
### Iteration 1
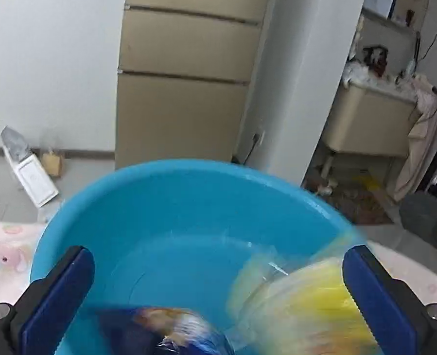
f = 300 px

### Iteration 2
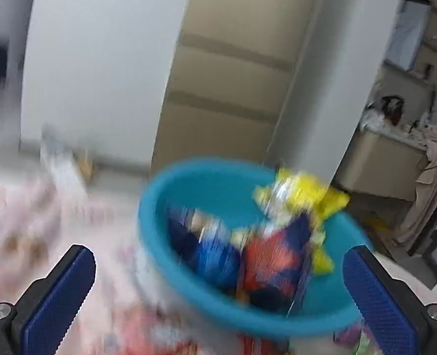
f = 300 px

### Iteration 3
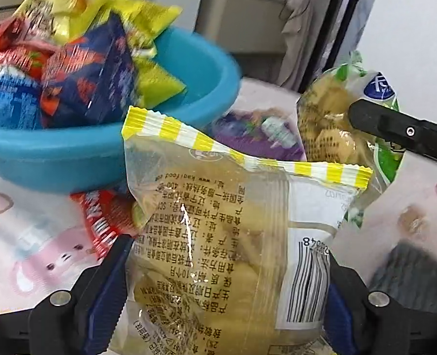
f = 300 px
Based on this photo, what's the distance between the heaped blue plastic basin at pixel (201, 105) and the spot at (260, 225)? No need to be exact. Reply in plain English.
Just about 155 mm.
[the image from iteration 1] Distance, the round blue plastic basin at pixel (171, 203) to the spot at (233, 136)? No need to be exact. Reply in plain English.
Estimated: 939 mm.
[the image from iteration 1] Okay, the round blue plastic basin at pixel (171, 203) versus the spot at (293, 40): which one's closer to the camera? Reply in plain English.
Looks like the round blue plastic basin at pixel (171, 203).
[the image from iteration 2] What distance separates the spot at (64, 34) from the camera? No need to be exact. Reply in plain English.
It's about 1459 mm away.
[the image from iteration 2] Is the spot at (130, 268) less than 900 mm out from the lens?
yep
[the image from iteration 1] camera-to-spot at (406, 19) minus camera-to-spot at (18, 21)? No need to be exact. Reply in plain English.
Roughly 405 mm.
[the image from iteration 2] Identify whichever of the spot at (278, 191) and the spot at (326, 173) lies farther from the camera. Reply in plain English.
Farther: the spot at (326, 173)
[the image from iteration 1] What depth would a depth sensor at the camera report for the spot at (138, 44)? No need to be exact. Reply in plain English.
It's roughly 977 mm from the lens.
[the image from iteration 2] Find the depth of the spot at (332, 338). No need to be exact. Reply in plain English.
About 366 mm from the camera.
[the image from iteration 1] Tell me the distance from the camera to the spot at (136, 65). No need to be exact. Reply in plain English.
1024 mm.
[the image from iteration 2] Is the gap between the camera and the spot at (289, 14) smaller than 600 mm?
nope
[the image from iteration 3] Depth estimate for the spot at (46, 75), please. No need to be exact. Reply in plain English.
Roughly 188 mm from the viewpoint.
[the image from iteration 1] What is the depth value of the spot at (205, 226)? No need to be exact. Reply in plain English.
Roughly 406 mm.
